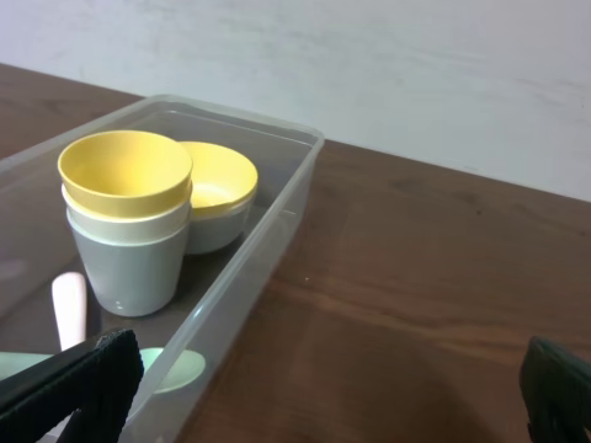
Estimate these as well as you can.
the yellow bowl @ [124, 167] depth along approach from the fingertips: 18.1 cm
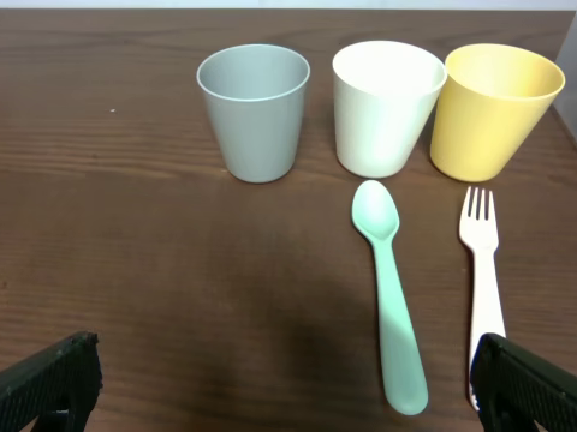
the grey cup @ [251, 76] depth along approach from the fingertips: 24.8 cm
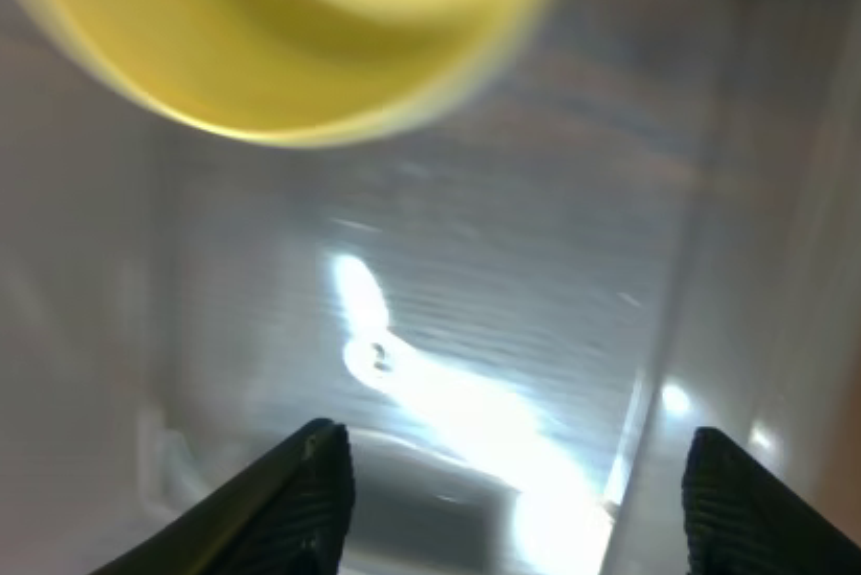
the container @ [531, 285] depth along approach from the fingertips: 9.3 cm
